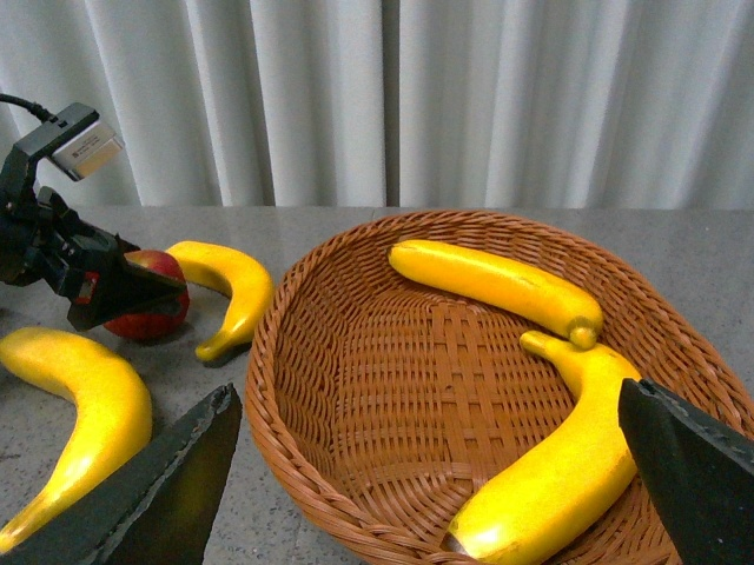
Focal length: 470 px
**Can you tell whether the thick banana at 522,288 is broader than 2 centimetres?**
yes

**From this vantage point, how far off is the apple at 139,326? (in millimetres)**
364 millimetres

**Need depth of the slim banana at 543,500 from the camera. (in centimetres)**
20.4 centimetres

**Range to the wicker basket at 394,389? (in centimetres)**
31.5 centimetres

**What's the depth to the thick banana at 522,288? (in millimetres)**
356 millimetres

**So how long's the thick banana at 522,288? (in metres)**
0.173 metres

